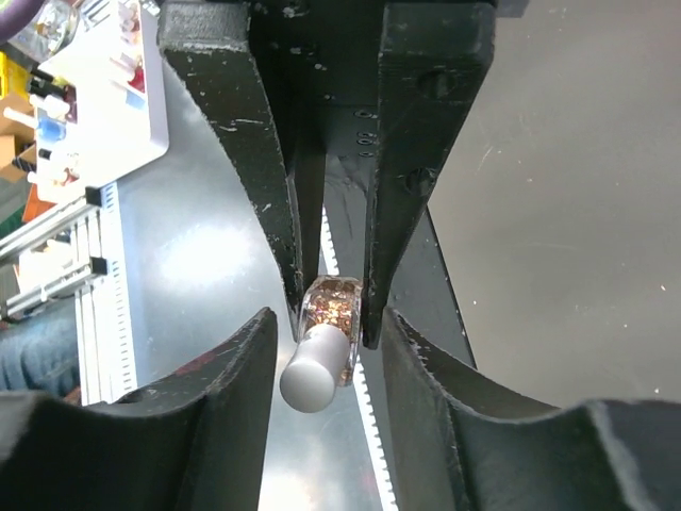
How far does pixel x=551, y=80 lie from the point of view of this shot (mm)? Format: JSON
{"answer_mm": 406}
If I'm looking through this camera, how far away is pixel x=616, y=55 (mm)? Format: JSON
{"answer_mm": 383}
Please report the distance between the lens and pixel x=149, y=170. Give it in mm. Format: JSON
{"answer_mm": 650}
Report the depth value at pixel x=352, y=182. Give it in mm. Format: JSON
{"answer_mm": 482}
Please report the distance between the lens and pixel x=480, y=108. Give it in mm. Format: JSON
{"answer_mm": 434}
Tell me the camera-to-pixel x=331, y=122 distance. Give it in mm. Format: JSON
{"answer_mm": 141}
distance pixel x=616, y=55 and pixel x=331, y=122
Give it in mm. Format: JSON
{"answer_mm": 382}
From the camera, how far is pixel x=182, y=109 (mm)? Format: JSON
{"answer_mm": 635}
